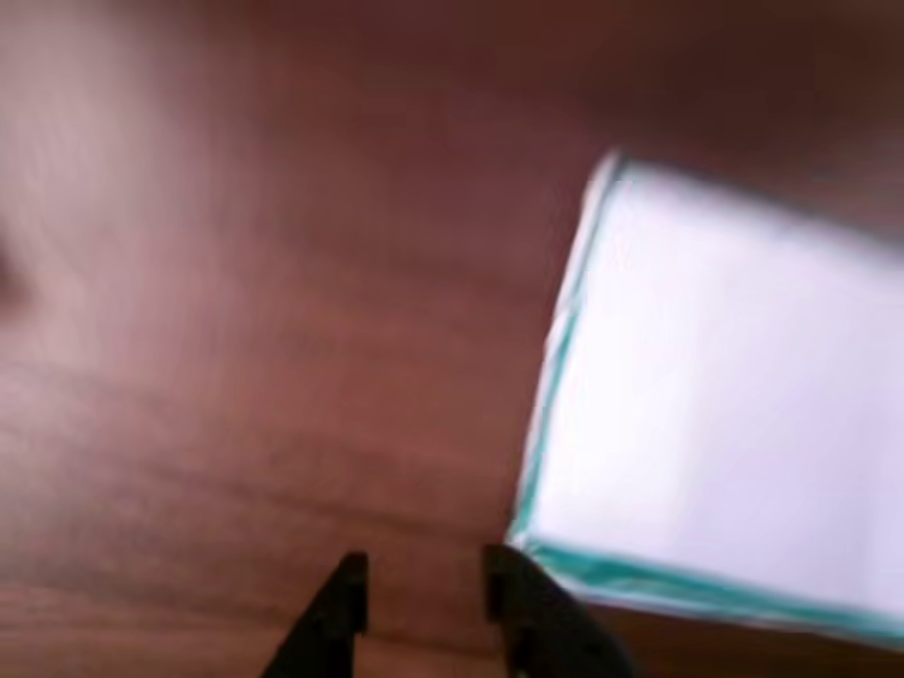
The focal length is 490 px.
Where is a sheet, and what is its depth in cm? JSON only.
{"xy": [721, 410], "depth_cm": 20.7}
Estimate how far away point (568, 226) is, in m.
0.21
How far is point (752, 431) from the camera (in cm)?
20.8
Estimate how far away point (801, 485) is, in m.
0.21
